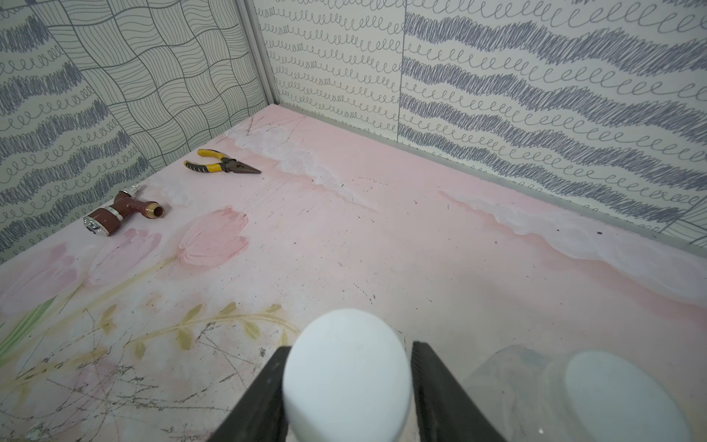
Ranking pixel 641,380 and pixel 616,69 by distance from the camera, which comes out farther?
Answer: pixel 616,69
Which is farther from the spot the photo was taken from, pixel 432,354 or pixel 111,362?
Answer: pixel 111,362
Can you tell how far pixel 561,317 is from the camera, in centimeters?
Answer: 27.0 cm
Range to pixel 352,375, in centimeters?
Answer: 7.1 cm
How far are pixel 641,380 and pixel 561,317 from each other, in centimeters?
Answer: 21.2 cm
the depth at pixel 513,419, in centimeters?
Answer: 12.7 cm
